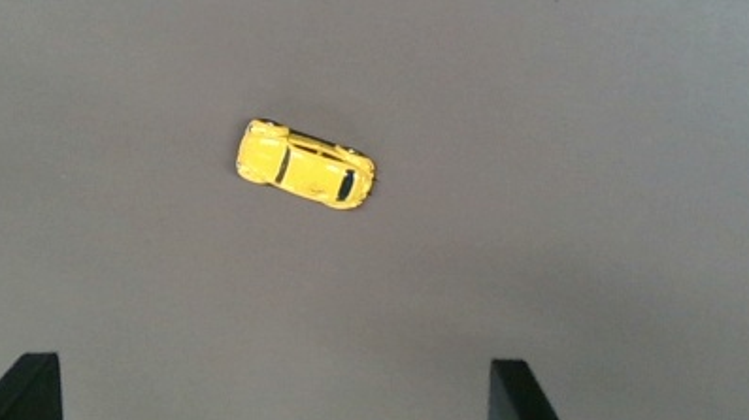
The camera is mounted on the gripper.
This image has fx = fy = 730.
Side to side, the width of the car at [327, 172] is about 5 cm.
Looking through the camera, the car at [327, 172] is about 55 cm away.
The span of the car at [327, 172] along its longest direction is 11 cm.
